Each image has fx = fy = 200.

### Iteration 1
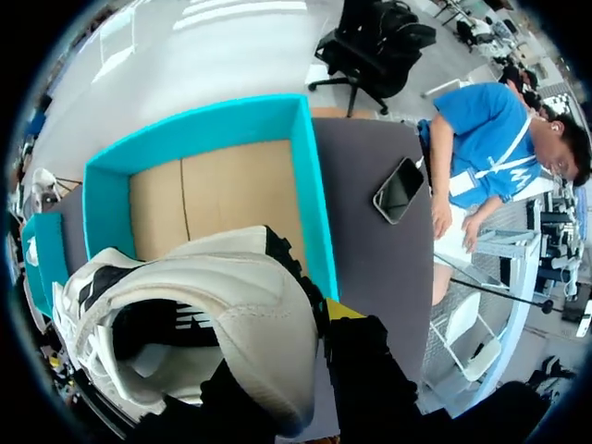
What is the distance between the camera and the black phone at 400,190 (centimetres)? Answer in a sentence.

The black phone at 400,190 sits 37.7 cm from the camera.

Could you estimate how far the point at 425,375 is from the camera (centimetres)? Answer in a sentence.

Along the camera's viewing axis, the point at 425,375 is 145.2 cm out.


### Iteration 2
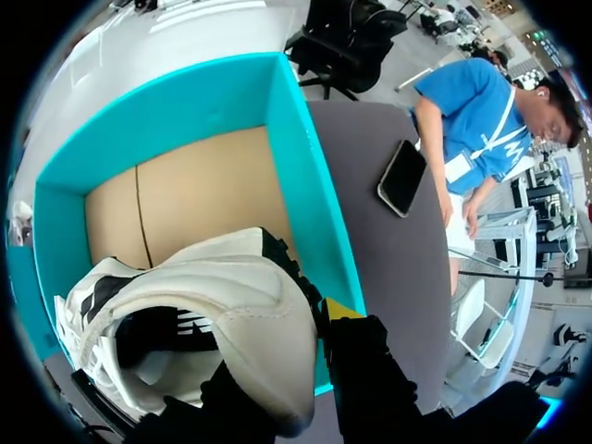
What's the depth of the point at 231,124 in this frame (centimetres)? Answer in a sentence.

Measured from the camera, the point at 231,124 is 22.0 cm away.

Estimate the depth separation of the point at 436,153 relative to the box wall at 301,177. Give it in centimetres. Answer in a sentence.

Compared with the box wall at 301,177, the point at 436,153 is farther from the lens by 31.2 cm.

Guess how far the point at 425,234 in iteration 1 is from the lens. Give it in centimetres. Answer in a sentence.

The distance from the camera to the point at 425,234 in iteration 1 is 40.8 cm.

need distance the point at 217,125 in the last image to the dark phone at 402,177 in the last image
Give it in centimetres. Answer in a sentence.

The Euclidean distance from the point at 217,125 in the last image to the dark phone at 402,177 in the last image measures 30.4 cm.

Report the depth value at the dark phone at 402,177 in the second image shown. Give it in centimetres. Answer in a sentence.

The estimated depth of the dark phone at 402,177 in the second image shown from the camera is 30.8 cm.

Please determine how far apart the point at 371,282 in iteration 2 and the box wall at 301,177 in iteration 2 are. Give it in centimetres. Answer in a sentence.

From the point at 371,282 in iteration 2 to the box wall at 301,177 in iteration 2 it is 21.0 cm.

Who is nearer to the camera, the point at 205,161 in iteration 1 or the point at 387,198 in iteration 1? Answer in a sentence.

Between the point at 205,161 in iteration 1 and the point at 387,198 in iteration 1, the one more in the foreground is the point at 205,161 in iteration 1.

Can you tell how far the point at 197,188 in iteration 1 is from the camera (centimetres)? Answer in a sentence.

Measured from the camera, the point at 197,188 in iteration 1 is 30.3 cm away.

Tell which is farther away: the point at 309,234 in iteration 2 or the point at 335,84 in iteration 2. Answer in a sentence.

From the camera's viewpoint, the farther of the point at 309,234 in iteration 2 and the point at 335,84 in iteration 2 is the point at 335,84 in iteration 2.

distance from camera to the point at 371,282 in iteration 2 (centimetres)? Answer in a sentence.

Relative to the camera, the point at 371,282 in iteration 2 sits at a depth of 29.0 cm.

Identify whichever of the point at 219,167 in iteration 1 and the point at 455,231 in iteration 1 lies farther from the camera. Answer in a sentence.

Of the point at 219,167 in iteration 1 and the point at 455,231 in iteration 1, the more distant from the viewpoint is the point at 455,231 in iteration 1.

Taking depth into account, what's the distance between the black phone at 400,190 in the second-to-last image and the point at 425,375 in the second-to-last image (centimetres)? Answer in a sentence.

The straight-line distance between the black phone at 400,190 in the second-to-last image and the point at 425,375 in the second-to-last image is 237.7 cm.

